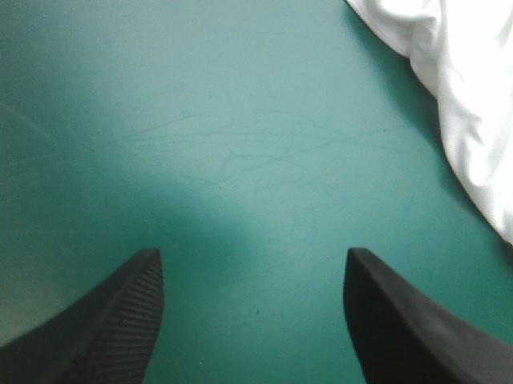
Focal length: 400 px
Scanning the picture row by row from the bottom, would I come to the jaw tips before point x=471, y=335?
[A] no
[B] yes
[A]
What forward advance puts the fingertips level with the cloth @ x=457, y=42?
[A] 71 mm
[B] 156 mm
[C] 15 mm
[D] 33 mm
[B]
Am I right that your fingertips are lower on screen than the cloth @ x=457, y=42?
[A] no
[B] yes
[B]
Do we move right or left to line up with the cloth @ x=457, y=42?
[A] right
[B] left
[A]
